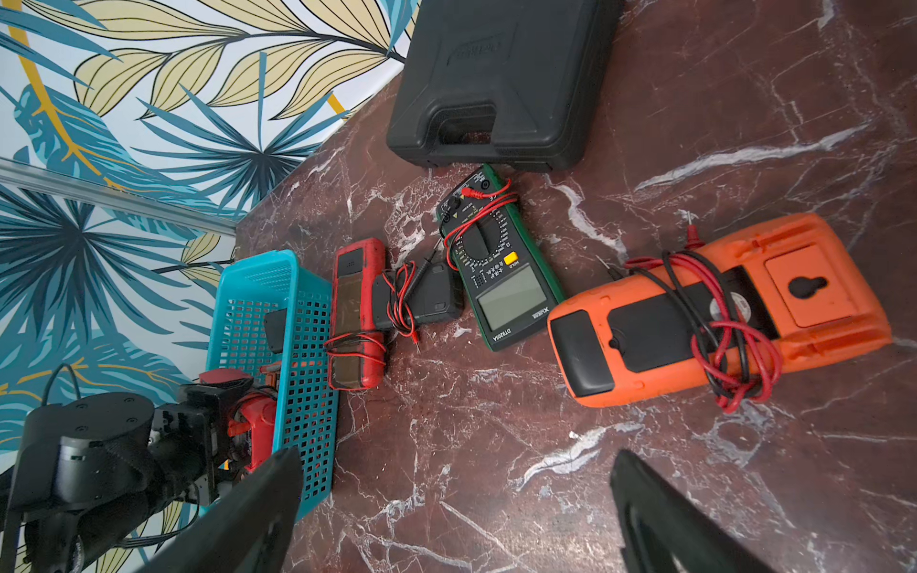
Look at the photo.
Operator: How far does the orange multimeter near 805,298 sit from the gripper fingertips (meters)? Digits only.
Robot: 0.223
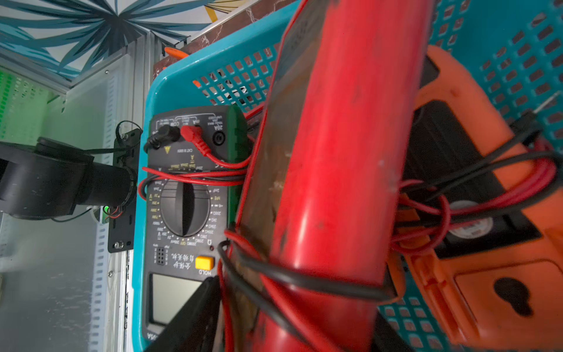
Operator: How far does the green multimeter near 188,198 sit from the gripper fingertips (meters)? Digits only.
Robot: 0.086
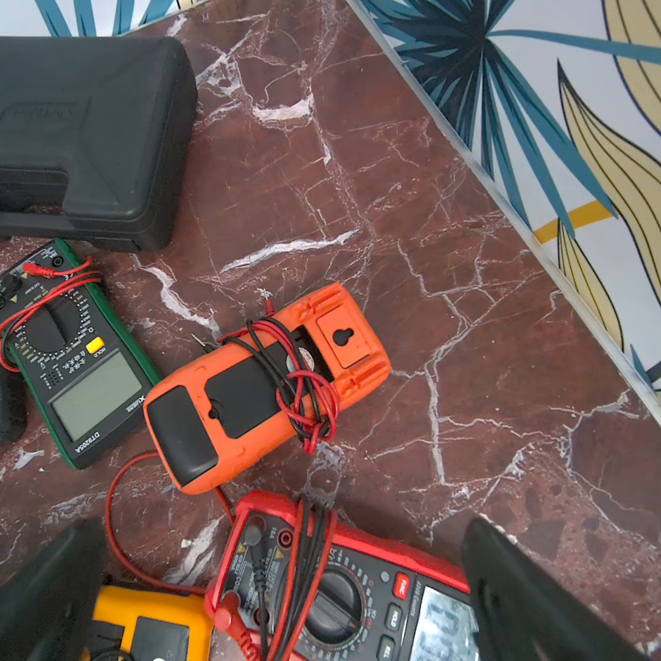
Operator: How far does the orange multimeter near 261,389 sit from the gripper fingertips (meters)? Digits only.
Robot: 0.162
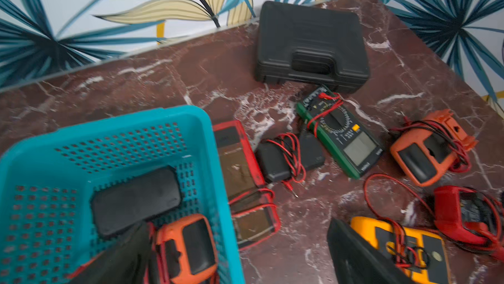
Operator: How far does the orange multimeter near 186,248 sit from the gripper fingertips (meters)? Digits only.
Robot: 0.198
